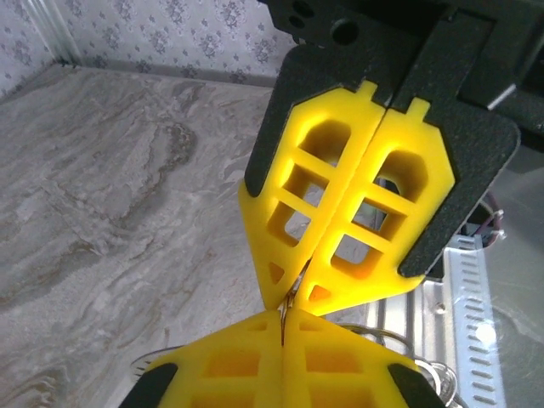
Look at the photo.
Does the camera see the spot at pixel (456, 175) from a shorter distance than the spot at pixel (68, 117)? -> Yes.
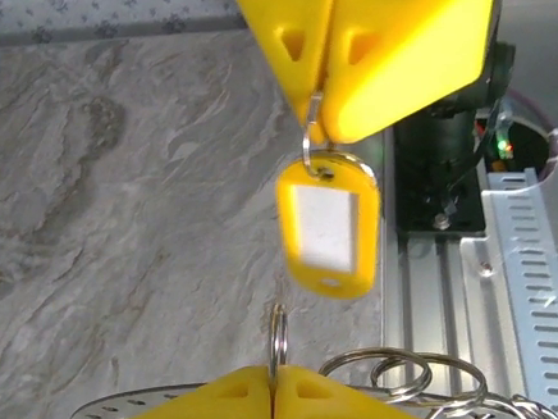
Does the camera see the spot at pixel (200, 96) from a shorter distance than the spot at pixel (291, 306)? -> No.
